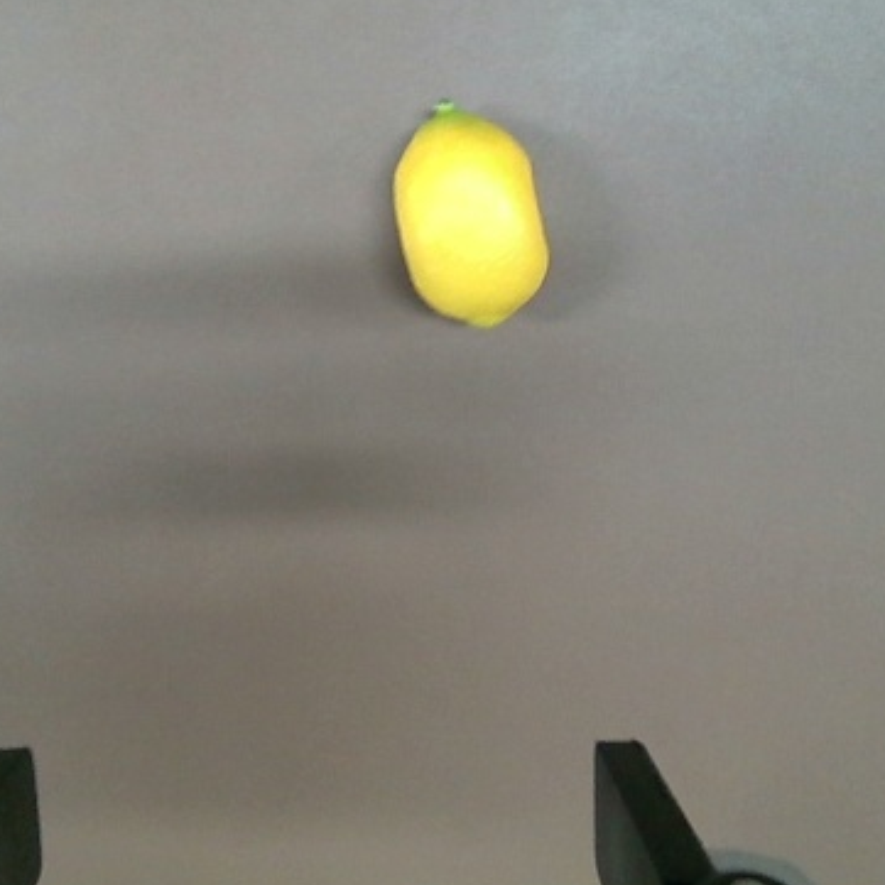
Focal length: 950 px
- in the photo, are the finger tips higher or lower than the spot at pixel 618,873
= higher
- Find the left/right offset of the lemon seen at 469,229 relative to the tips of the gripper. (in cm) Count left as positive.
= -4.7
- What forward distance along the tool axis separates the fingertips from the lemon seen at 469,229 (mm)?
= 219
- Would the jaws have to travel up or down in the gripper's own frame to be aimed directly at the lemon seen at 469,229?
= up
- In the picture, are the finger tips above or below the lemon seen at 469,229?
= below
